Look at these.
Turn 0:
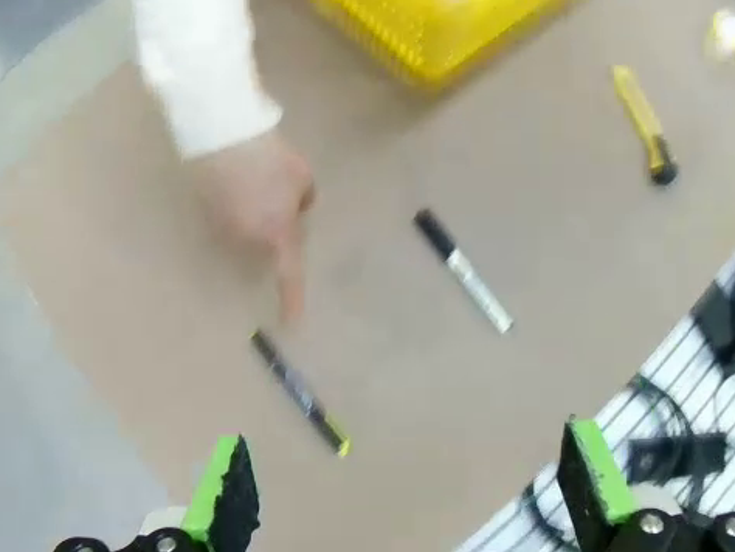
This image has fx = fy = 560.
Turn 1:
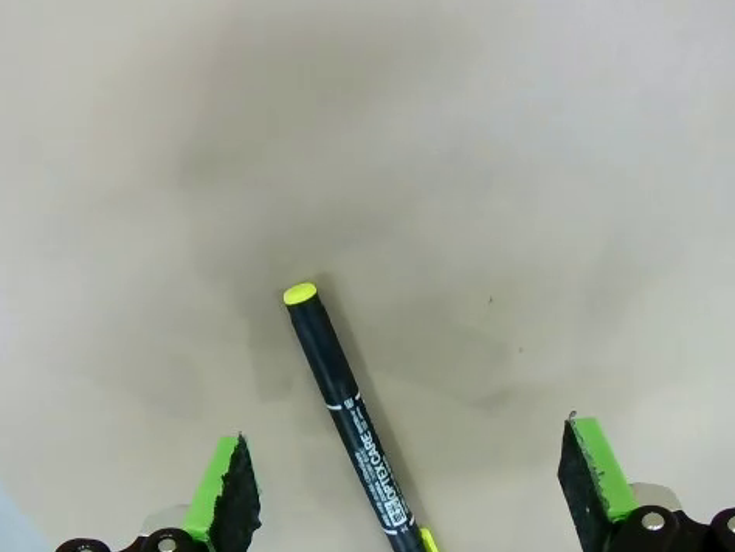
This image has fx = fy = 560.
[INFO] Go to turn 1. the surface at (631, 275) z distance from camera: 5.8 in
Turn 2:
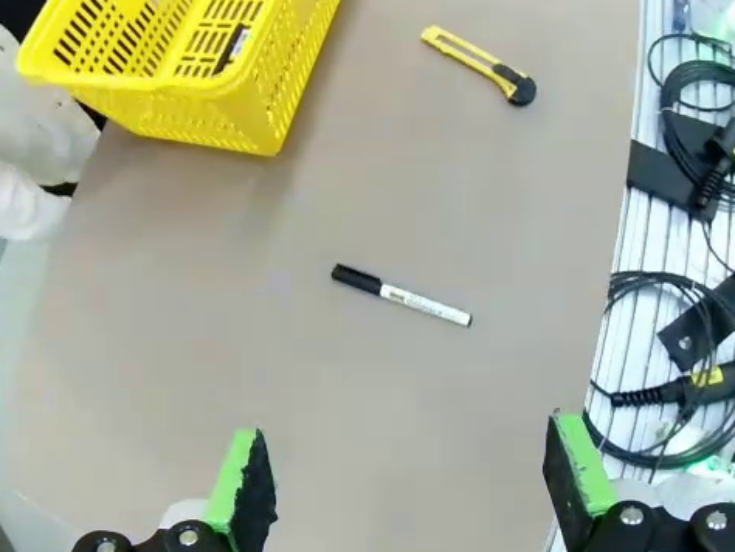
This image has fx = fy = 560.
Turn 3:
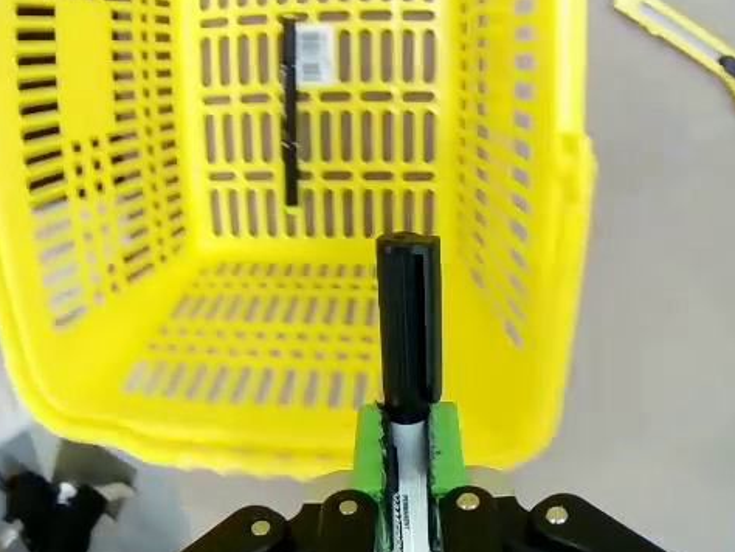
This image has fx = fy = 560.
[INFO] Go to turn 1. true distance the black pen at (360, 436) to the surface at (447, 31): 4.4 in
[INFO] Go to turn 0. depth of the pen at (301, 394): 18.8 in
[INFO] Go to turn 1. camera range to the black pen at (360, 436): 6.1 in
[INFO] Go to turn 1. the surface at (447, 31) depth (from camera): 5.0 in
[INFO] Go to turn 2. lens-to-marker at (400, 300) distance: 20.2 in
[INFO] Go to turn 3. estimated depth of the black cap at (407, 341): 5.3 in
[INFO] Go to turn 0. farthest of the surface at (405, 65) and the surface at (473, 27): The surface at (405, 65)
